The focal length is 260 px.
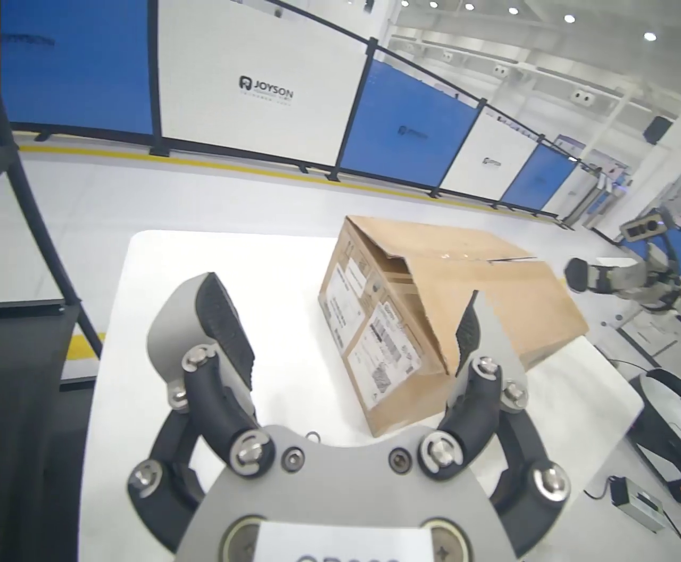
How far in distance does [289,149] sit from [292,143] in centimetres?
5.9

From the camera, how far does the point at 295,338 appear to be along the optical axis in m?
0.375

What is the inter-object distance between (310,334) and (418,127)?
9.190ft

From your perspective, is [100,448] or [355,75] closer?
[100,448]

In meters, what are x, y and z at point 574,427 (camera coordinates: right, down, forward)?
(0.404, 0.261, 0.420)

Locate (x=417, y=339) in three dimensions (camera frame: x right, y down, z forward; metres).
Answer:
(0.065, 0.054, 0.234)

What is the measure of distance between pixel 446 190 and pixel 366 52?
1864 mm

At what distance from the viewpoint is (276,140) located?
84.15 inches

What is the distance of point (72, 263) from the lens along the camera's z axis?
3.335 ft

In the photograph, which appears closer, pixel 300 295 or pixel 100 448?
pixel 100 448

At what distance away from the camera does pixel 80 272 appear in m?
1.004

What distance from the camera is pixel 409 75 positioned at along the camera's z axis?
2.155 metres

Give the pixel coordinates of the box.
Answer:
[451,297]

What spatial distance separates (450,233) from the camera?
41.2 centimetres

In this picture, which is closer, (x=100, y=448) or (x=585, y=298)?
(x=100, y=448)

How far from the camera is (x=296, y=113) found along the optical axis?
80.35 inches

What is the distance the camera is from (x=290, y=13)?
158.8cm

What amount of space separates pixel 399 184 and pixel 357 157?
2.221ft
